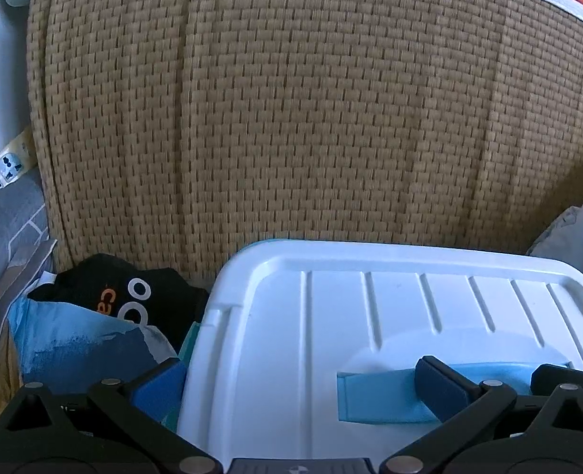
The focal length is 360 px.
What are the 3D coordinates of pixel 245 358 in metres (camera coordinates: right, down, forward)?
(-0.020, 0.051, 0.143)

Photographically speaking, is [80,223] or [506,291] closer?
[506,291]

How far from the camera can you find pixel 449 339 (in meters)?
0.151

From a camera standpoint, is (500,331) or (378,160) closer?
(500,331)

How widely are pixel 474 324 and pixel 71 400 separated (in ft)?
0.573

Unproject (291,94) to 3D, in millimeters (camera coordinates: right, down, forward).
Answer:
(0, -141, 333)

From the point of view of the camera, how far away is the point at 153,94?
0.323 m

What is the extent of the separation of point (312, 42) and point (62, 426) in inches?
13.69

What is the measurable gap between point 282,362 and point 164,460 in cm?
8.9

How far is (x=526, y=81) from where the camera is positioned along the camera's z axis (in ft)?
1.055

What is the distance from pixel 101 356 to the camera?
0.258m

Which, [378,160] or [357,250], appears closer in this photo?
[357,250]

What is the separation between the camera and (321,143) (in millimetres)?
357

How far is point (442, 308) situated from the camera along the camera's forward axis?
16.7cm

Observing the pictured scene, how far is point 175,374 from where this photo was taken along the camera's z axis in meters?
0.120

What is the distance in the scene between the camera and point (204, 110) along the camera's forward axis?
334 millimetres

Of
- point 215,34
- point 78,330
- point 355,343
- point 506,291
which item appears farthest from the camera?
point 215,34

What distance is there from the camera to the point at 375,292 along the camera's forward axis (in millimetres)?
176

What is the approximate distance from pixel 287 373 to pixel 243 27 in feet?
1.008

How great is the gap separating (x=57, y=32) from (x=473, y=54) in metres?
0.445

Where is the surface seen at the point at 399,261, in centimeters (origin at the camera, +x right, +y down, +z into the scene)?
(5.8, 1.3, 18.7)

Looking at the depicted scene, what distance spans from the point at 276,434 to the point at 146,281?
0.271 metres

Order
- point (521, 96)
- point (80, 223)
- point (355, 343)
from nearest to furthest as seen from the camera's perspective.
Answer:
1. point (355, 343)
2. point (521, 96)
3. point (80, 223)
